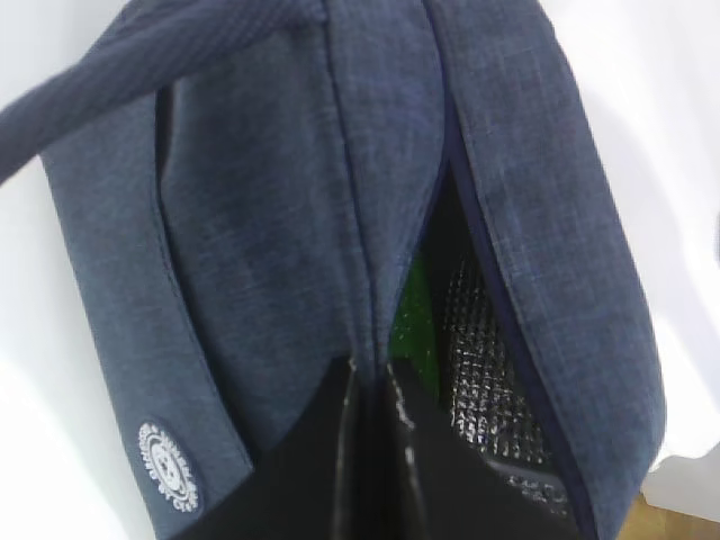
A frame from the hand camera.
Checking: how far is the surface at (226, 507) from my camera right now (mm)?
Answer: around 71 mm
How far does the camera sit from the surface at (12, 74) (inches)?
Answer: around 8.9 in
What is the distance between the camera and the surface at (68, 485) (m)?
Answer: around 0.220 m
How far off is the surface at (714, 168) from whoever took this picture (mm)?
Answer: around 411 mm
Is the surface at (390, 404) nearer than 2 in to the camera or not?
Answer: no
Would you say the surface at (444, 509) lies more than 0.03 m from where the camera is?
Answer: yes
